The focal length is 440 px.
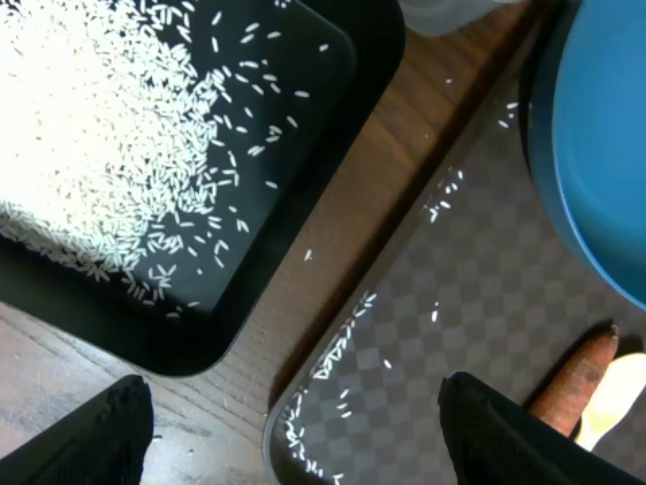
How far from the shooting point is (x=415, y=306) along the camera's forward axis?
0.242 metres

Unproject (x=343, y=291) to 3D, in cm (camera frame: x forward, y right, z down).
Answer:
(23.7, 1.1, 2.6)

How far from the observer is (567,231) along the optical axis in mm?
205

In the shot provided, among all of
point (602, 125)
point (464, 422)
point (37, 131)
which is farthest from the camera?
point (602, 125)

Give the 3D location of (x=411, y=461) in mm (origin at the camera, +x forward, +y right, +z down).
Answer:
(259, 51, 128)

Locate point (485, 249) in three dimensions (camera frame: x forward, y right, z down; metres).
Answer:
(0.243, 0.088, 0.004)

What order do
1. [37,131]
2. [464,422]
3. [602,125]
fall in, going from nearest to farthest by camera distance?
[464,422]
[37,131]
[602,125]

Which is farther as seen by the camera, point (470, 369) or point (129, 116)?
point (470, 369)

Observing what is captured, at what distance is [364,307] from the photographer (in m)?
0.237

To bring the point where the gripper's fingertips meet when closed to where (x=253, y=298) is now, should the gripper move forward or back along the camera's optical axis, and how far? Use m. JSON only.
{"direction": "forward", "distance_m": 0.095}

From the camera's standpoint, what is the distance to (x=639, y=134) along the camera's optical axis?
0.811ft

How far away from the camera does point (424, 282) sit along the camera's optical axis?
0.788ft

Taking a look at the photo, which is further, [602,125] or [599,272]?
[602,125]

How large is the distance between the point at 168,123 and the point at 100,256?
0.073 m

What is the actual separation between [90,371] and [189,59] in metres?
0.164

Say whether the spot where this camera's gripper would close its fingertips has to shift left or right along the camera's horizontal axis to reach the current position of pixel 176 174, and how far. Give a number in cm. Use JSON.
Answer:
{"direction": "left", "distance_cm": 6.3}

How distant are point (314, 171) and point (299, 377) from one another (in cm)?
10.9

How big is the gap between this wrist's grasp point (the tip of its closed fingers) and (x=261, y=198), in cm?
13.5

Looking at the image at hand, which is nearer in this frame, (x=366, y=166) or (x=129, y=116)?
(x=129, y=116)

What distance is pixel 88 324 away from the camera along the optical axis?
186 millimetres

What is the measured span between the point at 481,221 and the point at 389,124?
72 millimetres

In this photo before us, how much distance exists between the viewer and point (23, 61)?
0.607 feet

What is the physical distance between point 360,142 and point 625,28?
0.148 meters

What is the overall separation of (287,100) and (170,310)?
0.392 feet

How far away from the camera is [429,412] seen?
25.5 centimetres

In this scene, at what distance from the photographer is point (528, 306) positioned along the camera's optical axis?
254 mm

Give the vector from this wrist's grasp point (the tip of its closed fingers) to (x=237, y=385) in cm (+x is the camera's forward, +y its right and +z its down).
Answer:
(14.0, -3.9, 4.4)
